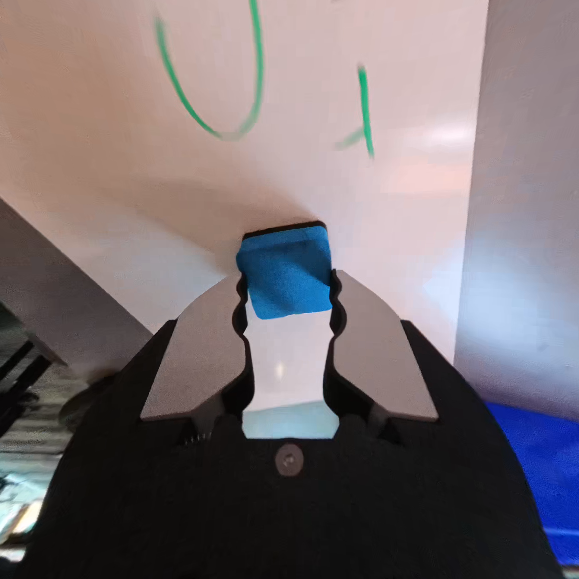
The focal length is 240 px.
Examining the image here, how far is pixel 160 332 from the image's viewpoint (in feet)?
0.28

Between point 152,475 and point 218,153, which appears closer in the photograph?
point 152,475

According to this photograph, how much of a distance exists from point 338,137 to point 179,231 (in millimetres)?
98

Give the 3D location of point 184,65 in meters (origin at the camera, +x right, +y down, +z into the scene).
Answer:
(-0.041, -0.088, 0.095)

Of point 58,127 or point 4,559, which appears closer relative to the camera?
point 58,127

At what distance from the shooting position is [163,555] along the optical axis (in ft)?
0.13

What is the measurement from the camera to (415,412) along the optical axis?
0.202 ft

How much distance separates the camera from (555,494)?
19.3 cm

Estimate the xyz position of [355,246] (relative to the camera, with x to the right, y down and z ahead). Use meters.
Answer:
(0.040, -0.026, 0.146)

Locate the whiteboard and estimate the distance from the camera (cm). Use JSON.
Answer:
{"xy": [125, 156], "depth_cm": 11.6}

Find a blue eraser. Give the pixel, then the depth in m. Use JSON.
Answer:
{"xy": [286, 275], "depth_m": 0.133}

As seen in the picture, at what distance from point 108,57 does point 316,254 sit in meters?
0.12

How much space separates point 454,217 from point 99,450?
17.2cm

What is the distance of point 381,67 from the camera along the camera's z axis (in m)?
0.10

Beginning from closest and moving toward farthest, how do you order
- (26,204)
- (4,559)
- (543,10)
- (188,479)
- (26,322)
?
(188,479)
(543,10)
(26,204)
(26,322)
(4,559)

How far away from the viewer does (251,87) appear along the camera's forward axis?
0.325 feet

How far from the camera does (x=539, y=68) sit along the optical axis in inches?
3.72

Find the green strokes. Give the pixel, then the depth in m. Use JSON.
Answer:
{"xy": [259, 77], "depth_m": 0.097}

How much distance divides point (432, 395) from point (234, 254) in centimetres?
12.3

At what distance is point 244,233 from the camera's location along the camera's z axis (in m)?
0.14
